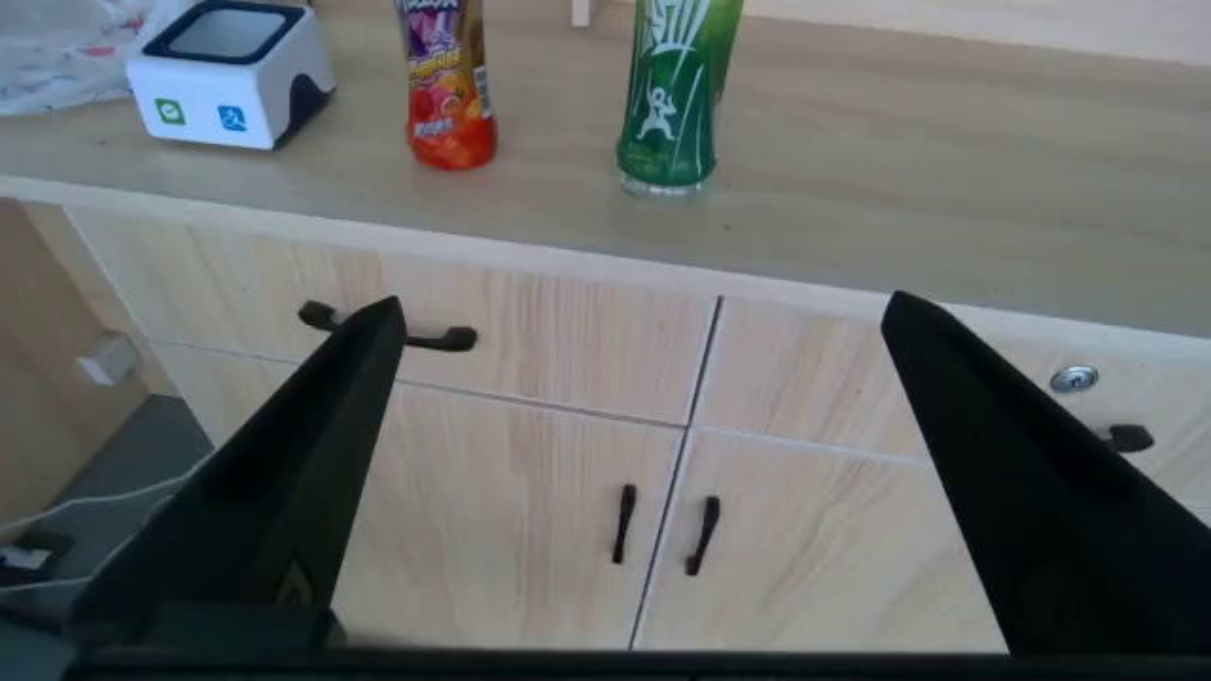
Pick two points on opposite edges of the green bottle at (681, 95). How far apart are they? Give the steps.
Actual size ≈ 5.2 cm
Edge pixels: (629, 89), (717, 100)
Apparent size = √((717 - 629)² + (100 - 89)²) = 89 px
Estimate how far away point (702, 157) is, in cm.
39.1
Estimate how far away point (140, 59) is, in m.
0.423
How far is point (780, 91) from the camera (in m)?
0.559
